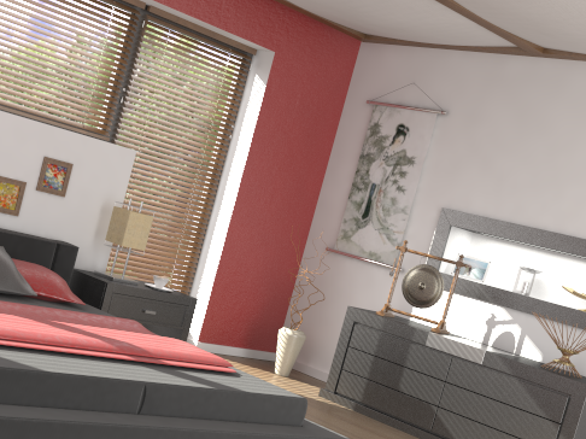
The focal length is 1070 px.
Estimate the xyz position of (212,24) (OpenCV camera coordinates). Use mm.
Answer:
(-516, -1238, 6906)

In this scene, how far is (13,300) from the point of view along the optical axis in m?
5.07

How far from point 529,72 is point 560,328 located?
164cm

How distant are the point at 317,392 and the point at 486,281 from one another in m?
1.33

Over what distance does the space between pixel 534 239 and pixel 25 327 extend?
360cm

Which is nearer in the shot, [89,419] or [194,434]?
[89,419]

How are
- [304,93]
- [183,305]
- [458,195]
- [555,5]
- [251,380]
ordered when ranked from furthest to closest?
[304,93] > [458,195] > [183,305] > [555,5] > [251,380]

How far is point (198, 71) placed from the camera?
7.12 m

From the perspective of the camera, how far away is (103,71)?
6.60 meters

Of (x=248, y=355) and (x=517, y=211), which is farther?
(x=248, y=355)

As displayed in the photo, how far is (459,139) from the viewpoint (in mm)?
7165

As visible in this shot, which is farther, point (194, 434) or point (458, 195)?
point (458, 195)

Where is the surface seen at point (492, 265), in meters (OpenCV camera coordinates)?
(1.30, 0.31, 7.11)

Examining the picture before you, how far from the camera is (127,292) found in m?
6.11

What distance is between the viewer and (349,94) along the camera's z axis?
7.90m

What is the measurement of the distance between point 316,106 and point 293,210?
752 mm

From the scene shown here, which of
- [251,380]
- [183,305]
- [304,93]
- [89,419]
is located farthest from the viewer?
[304,93]

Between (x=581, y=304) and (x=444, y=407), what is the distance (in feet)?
3.73

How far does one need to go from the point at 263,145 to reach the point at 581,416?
2903mm

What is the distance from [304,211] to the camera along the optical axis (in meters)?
7.83

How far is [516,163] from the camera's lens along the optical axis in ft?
22.5

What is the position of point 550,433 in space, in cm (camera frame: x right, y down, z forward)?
(136, 114, 572)

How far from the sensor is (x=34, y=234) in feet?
20.1
